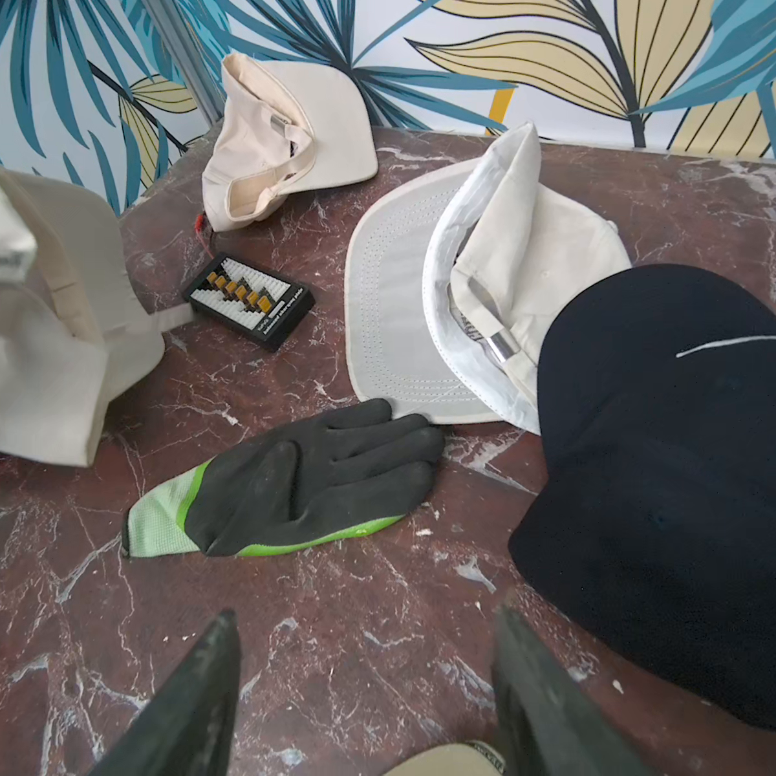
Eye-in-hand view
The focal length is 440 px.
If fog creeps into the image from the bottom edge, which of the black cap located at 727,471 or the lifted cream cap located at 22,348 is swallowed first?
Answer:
the black cap
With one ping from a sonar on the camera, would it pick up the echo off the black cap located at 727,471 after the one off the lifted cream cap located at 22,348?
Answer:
no
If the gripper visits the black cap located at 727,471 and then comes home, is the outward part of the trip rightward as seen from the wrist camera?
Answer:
yes
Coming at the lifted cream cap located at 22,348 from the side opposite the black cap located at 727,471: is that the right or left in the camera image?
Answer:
left
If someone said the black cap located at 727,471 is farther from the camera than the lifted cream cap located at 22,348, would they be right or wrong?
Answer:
wrong
